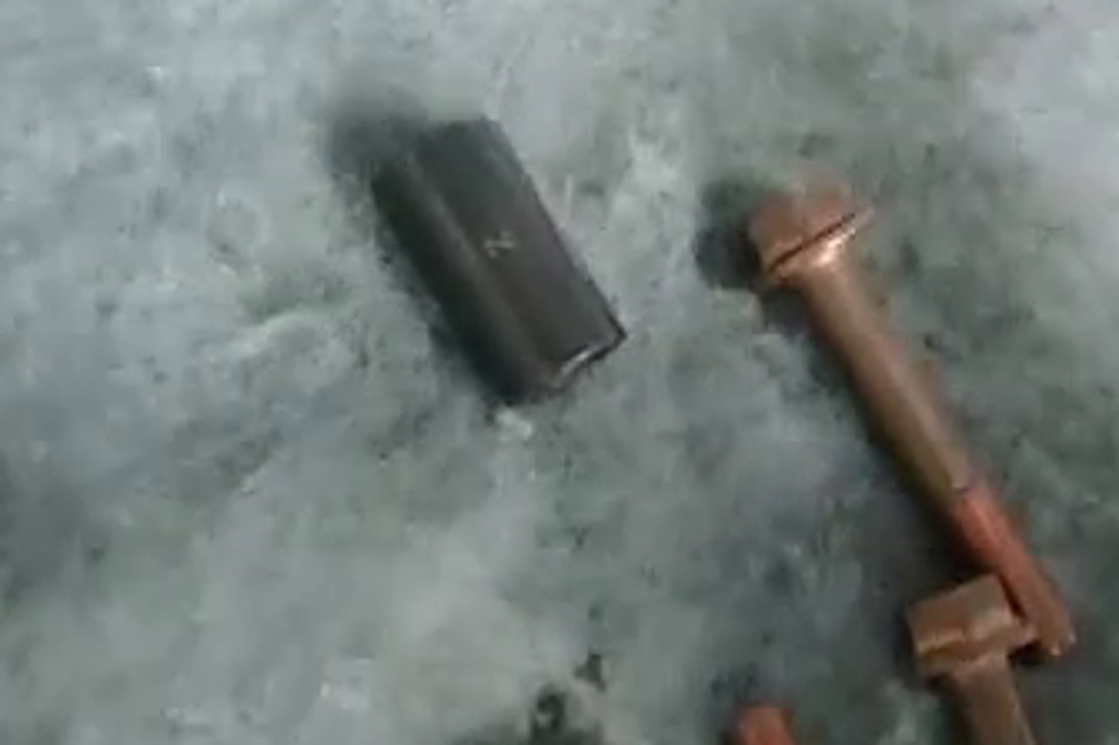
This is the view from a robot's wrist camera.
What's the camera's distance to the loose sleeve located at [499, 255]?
183 millimeters

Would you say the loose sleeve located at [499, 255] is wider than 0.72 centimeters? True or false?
True

